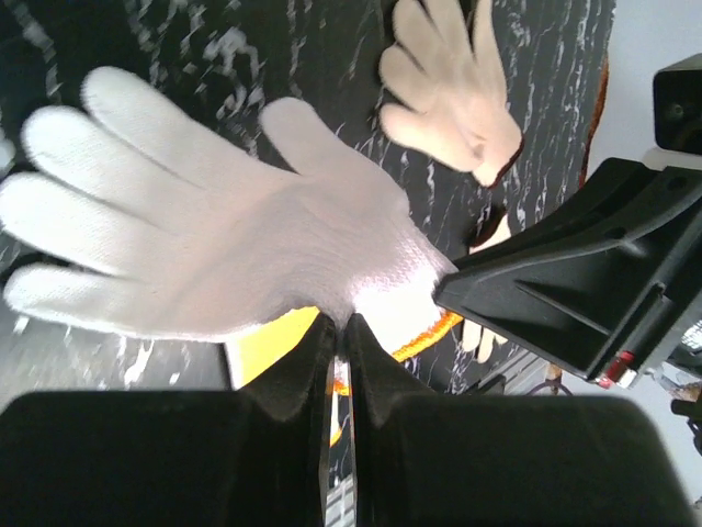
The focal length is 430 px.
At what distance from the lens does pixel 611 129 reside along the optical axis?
25.97 inches

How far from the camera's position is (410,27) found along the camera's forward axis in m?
0.312

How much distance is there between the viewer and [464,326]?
515 mm

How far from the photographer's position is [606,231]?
18.7 cm

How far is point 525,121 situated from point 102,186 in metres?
0.442

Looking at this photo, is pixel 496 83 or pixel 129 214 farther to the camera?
pixel 496 83

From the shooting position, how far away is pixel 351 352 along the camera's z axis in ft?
0.349

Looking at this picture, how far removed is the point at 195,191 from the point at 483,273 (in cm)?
14.9

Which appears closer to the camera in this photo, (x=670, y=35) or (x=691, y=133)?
(x=691, y=133)

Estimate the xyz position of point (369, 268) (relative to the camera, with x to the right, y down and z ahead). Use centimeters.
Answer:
(1.1, 0.0, 17.7)

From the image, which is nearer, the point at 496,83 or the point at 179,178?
the point at 179,178

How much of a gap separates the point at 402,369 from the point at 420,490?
6.4 cm

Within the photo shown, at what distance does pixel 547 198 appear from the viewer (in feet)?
1.920

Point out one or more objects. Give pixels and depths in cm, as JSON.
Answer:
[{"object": "pale glove", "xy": [452, 93], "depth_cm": 36.5}]

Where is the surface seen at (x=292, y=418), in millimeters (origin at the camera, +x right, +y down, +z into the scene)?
(-5, 16, 44)

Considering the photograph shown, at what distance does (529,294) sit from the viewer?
19.4 cm

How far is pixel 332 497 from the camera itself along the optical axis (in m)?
0.432

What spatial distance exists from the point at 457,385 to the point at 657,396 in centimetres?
37.3
